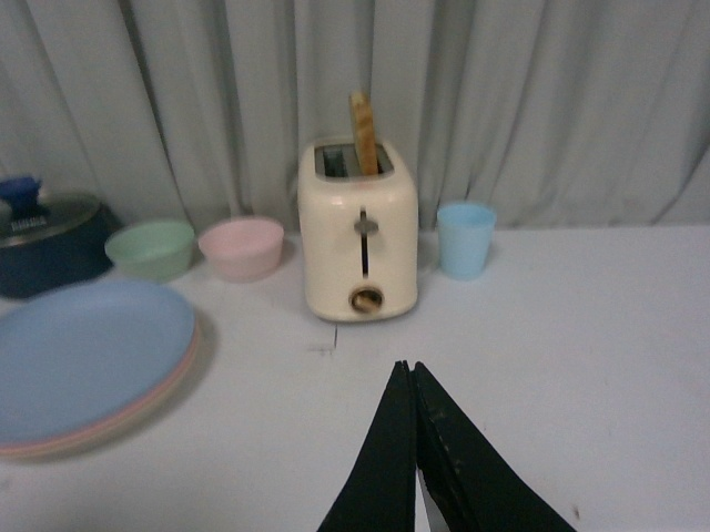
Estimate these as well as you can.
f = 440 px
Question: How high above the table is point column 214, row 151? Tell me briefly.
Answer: Point column 214, row 151 is 149 mm above the table.

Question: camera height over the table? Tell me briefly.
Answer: The lens's height over the table is 327 mm.

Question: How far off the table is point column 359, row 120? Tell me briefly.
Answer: Measured up from the table, point column 359, row 120 is at 211 mm.

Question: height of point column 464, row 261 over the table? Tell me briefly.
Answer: Point column 464, row 261 is 27 mm above the table.

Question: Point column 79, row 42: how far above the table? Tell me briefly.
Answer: Point column 79, row 42 is 287 mm above the table.

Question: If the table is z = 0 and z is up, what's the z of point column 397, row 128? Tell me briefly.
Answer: Measured up from the table, point column 397, row 128 is at 174 mm.

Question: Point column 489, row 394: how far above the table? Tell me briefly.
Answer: Measured up from the table, point column 489, row 394 is at 0 mm.

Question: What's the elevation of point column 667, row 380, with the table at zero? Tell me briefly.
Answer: Relative to the table, the height of point column 667, row 380 is 0 mm.

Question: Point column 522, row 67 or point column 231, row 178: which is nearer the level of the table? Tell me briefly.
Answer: The one that's lower is point column 231, row 178.

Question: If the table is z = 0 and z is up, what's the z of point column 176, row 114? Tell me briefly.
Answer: Relative to the table, the height of point column 176, row 114 is 194 mm.

